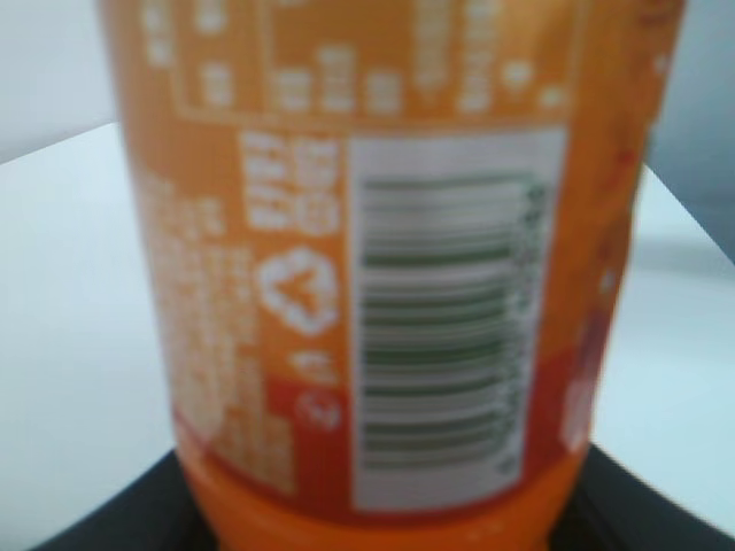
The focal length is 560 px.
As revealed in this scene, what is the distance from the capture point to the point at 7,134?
512 mm

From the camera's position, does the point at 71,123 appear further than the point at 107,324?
Yes

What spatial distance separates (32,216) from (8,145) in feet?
0.671

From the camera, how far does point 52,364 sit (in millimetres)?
248

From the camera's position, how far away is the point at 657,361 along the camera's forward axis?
0.252 metres

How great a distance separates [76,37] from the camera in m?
0.545

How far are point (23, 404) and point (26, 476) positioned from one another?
0.039 metres

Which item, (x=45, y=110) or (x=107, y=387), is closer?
(x=107, y=387)

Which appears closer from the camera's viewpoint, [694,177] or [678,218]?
[678,218]

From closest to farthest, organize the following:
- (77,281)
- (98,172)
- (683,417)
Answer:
(683,417) → (77,281) → (98,172)

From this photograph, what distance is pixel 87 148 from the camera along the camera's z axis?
1.566 feet

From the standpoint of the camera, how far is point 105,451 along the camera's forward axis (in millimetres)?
211

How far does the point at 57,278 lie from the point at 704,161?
542mm

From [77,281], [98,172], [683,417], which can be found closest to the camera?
[683,417]

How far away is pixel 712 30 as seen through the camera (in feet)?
1.613

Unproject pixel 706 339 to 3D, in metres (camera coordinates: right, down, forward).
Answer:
(0.159, 0.038, 0.270)

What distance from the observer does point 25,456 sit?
20.6 cm

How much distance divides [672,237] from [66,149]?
463 millimetres

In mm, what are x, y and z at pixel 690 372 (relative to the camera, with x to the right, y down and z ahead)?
(139, 49, 247)

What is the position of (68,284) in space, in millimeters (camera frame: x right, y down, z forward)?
(-161, 13, 303)

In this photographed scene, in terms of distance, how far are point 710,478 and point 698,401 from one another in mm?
42

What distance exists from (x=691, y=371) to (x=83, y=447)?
250mm

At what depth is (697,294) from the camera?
0.306m
